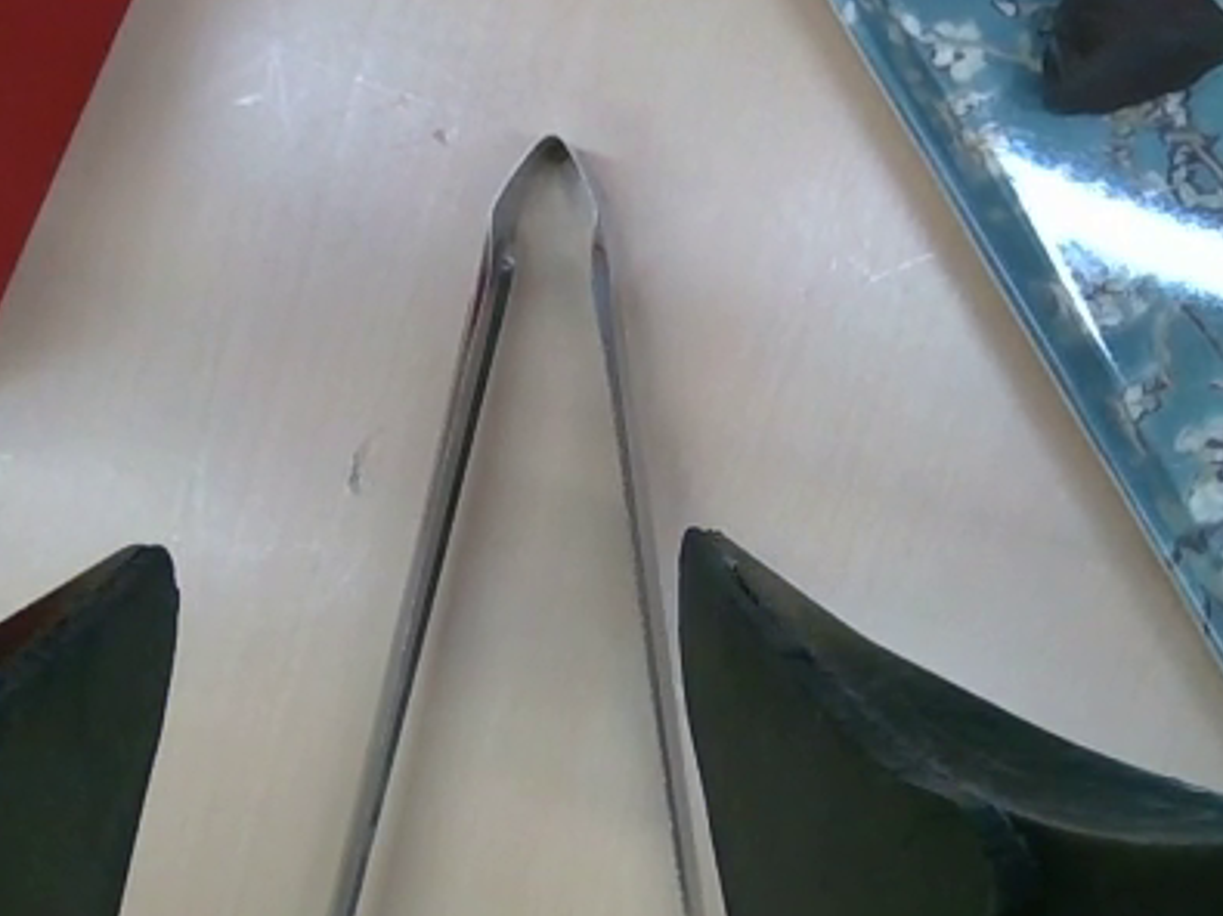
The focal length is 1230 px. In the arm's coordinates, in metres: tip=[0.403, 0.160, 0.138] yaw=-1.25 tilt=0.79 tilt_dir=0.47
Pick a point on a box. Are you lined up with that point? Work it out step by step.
Box: pixel (13, 60)
Where the gripper would land if lowered straight down: (526, 448)
Error right in the image ≈ -0.088 m
Error up in the image ≈ 0.077 m
Image right, in the arm's axes = (cos(yaw), sin(yaw)) = (cos(-1.25), sin(-1.25)) = (0.315, -0.949)
Image up, in the arm's axes = (-sin(yaw), cos(yaw)) = (0.949, 0.315)
Move = error right · image right + error up · image up = -0.088 · (0.315, -0.949) + 0.077 · (0.949, 0.315) = (0.045, 0.108) m
New position = tip + move = (0.403, 0.160) + (0.045, 0.108) = (0.448, 0.268) m
Distance to move = √(0.045² + 0.108²) = 0.117 m
Lined up (within 0.02 m)? 0.117 ≥ 0.02, so no
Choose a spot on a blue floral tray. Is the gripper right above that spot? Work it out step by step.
Blue floral tray: pixel (1144, 338)
Where the gripper would land if lowered straight down: (526, 448)
Error right in the image ≈ 0.118 m
Error up in the image ≈ 0.023 m
Image right, in the arm's axes = (cos(yaw), sin(yaw)) = (cos(-1.25), sin(-1.25)) = (0.315, -0.949)
Image up, in the arm's axes = (-sin(yaw), cos(yaw)) = (0.949, 0.315)
Move = error right · image right + error up · image up = 0.118 · (0.315, -0.949) + 0.023 · (0.949, 0.315) = (0.059, -0.105) m
New position = tip + move = (0.403, 0.160) + (0.059, -0.105) = (0.462, 0.055) m
Distance to move = √(0.059² + (-0.105)²) = 0.120 m
Lined up (within 0.02 m)? 0.120 ≥ 0.02, so no
